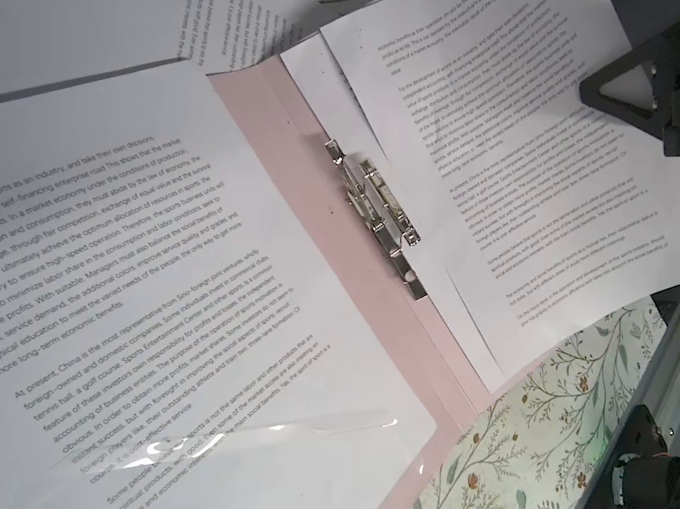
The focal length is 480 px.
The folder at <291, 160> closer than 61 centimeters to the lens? yes
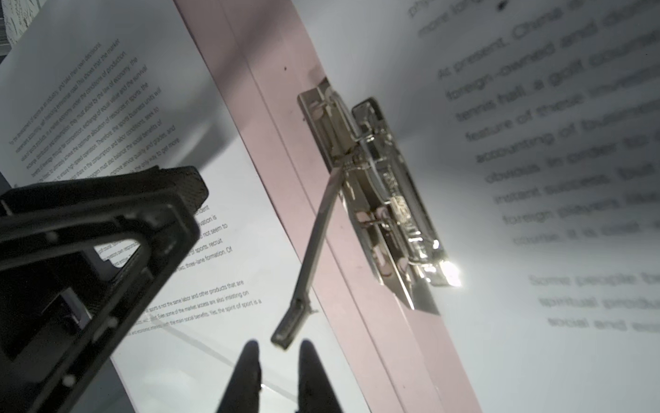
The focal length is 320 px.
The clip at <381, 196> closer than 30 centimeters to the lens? yes
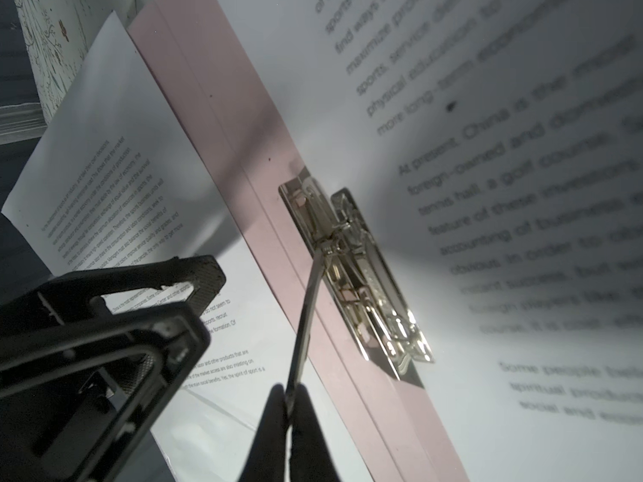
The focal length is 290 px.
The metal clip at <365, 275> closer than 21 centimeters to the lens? yes
